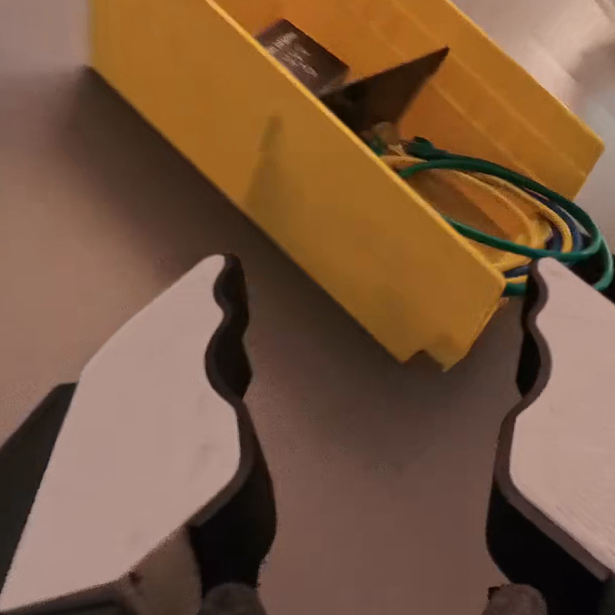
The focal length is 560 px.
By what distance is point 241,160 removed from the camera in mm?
314

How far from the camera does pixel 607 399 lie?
79 mm

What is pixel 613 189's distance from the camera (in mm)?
571

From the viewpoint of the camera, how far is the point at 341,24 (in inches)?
17.50

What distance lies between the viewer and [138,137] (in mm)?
344

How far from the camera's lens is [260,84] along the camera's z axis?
10.73 inches

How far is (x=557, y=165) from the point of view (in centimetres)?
38.9
